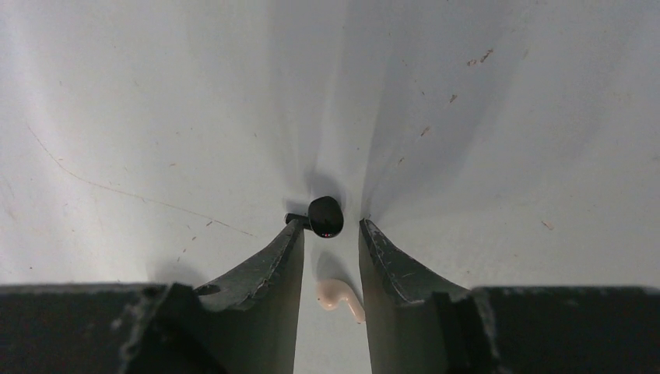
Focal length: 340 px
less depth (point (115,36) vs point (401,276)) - Point (401,276)
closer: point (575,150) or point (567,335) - Point (567,335)
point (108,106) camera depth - 17.6 cm
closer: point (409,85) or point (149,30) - Point (409,85)
